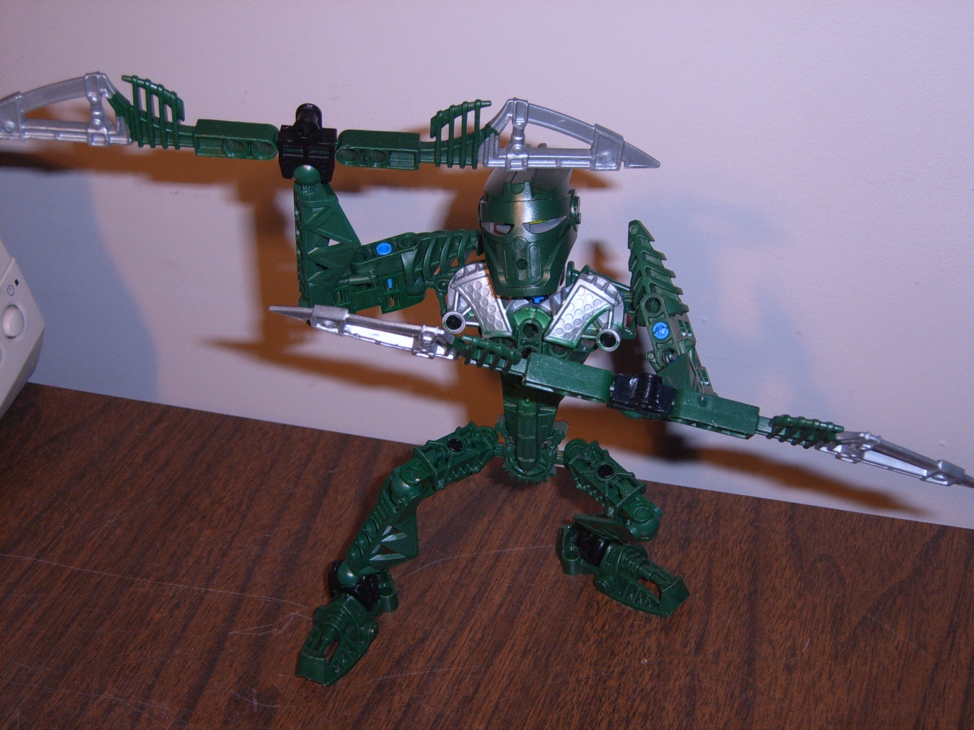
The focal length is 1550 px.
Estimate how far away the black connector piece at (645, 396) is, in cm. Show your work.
Opposite edges: (612, 386), (672, 401)
Actual size ≈ 1.7 cm
Apparent size = √((672 - 612)² + (401 - 386)²) = 62 px
Distance from the camera = focal length × actual size / apparent size = 1550 × 1.7 / 62 = 42.5 cm
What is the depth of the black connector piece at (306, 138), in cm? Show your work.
Opposite edges: (320, 109), (320, 181)
Actual size ≈ 2.1 cm
Apparent size = 181 - 109 = 72 px
Distance from the camera = focal length × actual size / apparent size = 1550 × 2.1 / 72 = 45.2 cm
